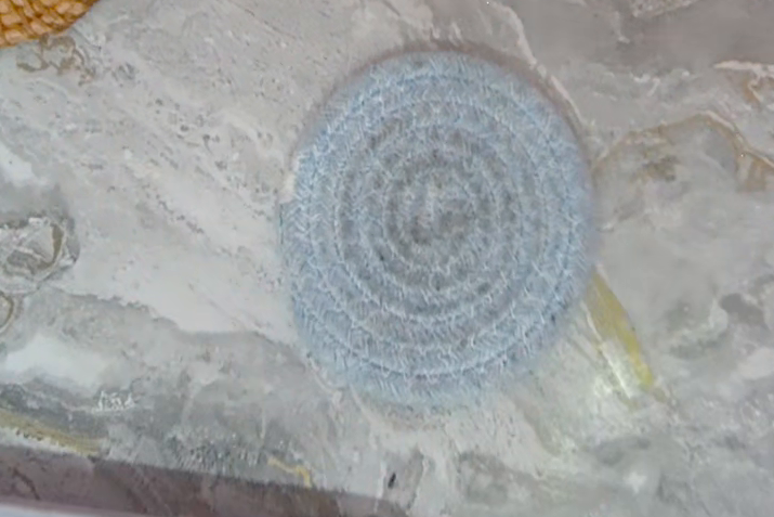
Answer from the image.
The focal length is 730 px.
Input: the grey-blue coaster at 437,212 how wide
Output: approximately 10.3 cm
Input: Depth estimate for the grey-blue coaster at 437,212, please.
Output: approximately 24.3 cm
